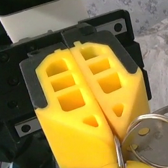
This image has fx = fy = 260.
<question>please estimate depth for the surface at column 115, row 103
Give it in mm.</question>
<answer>Approx. 105 mm</answer>
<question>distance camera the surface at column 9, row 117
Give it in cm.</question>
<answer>Approx. 16.6 cm</answer>
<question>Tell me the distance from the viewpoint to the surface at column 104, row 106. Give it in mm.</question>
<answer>Approx. 105 mm</answer>
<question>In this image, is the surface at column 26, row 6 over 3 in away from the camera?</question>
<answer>Yes</answer>
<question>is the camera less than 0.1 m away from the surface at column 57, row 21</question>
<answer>No</answer>
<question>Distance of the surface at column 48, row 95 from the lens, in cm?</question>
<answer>Approx. 11.3 cm</answer>
